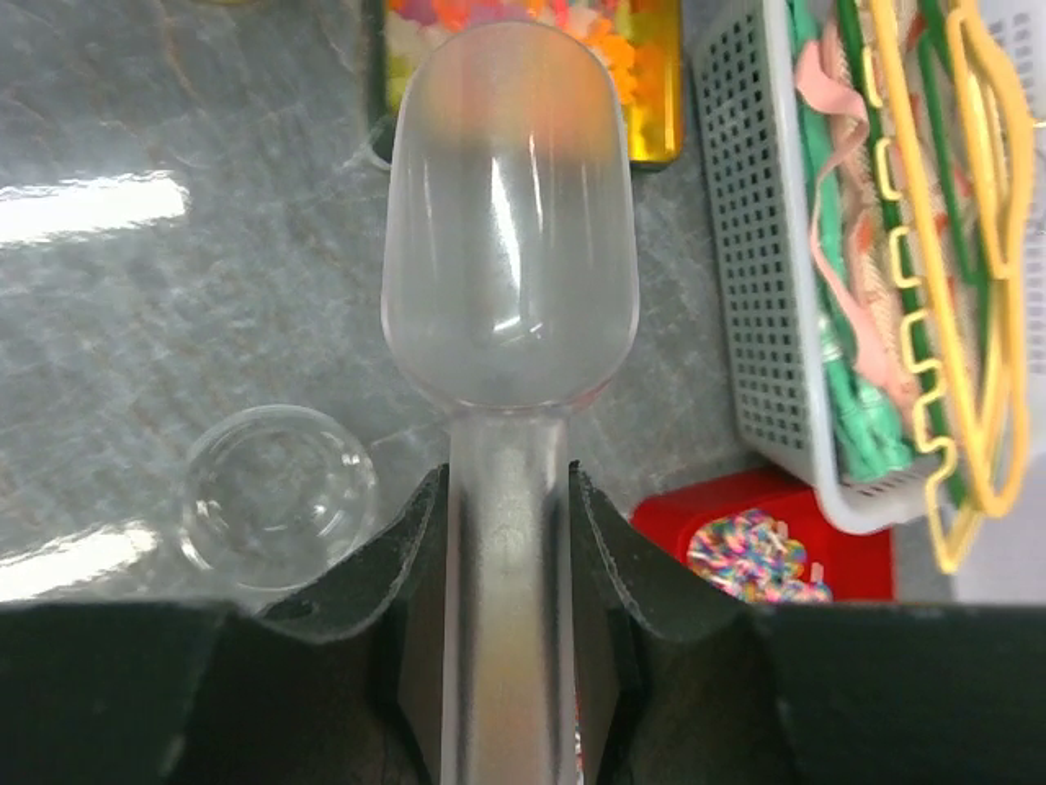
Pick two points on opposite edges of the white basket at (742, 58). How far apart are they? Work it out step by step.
Real span ≈ 31.3 cm
Opposite edges: (703, 36), (865, 532)
Span in the image = √((865 − 703)² + (532 − 36)²) = 522 px
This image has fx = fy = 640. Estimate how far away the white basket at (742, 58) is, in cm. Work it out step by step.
Distance from the camera = focal length × real span / span in the image = 640 × 31.3 / 522 = 38.4 cm
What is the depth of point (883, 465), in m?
0.347
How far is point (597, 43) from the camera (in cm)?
37.1
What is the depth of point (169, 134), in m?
0.296
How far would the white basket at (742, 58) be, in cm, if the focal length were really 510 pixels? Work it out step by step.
Distance from the camera = focal length × real span / span in the image = 510 × 31.3 / 522 = 30.6 cm
